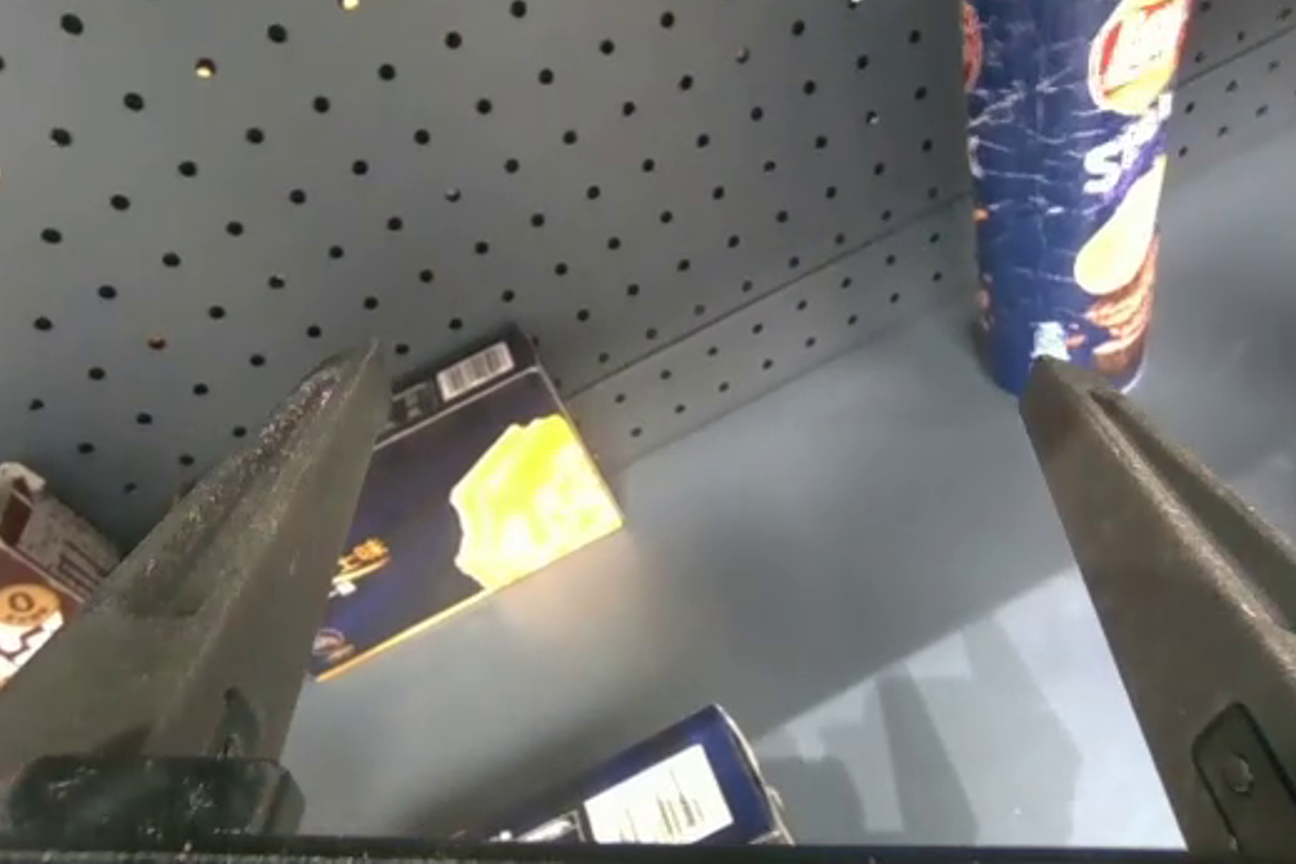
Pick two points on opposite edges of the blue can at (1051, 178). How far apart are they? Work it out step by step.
Actual size ≈ 6.4 cm
Opposite edges: (975, 178), (1162, 178)
Apparent size = 1162 - 975 = 187 px
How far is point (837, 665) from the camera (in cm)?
31.2
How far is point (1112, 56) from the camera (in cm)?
25.1
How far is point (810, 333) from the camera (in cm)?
41.7
